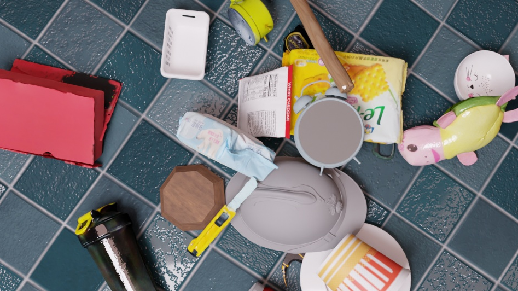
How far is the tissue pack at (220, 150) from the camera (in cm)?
87.4
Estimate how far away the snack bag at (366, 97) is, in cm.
93.6
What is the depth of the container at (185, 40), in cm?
95.1
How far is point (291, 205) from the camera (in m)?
0.838
